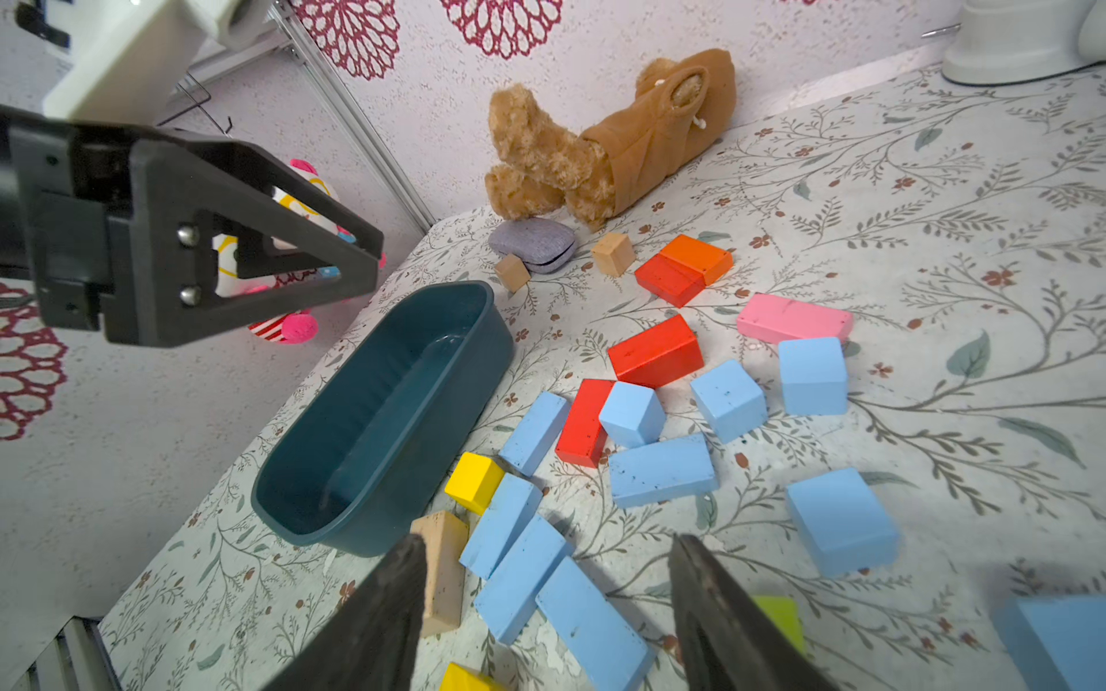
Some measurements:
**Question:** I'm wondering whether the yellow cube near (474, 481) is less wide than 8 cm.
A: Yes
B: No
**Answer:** A

